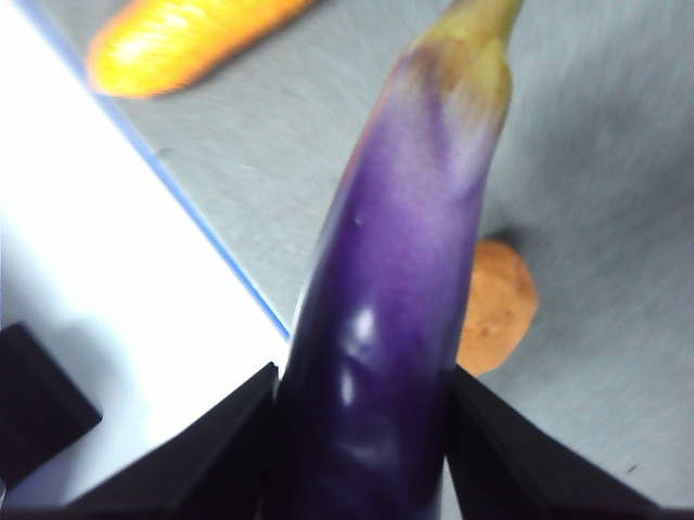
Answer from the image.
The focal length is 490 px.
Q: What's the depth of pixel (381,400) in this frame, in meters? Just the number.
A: 0.09
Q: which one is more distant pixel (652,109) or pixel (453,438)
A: pixel (652,109)
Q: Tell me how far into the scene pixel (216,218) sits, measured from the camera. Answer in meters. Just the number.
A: 0.29
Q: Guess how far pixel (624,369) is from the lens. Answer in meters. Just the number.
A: 0.30
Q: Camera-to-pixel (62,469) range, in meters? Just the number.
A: 0.33
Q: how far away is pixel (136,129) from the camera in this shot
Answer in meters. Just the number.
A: 0.28
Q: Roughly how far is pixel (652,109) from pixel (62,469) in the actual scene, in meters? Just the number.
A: 0.42
